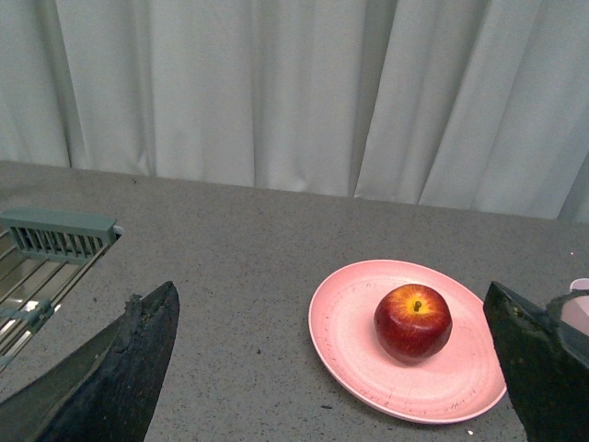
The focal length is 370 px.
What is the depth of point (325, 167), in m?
0.703
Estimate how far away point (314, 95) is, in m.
0.632
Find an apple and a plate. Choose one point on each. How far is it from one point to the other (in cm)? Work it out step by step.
Apple: at (411, 317), depth ≈ 37.8 cm
Plate: at (453, 387), depth ≈ 38.8 cm
Offset across the image ≈ 9.1 cm
Depth offset = 38.8 - 37.8 = 1.0 cm
Total distance = √(offset across the image² + depth offset²) = √(9.1² + 1.0²) = 9.2 cm
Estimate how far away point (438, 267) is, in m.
0.567
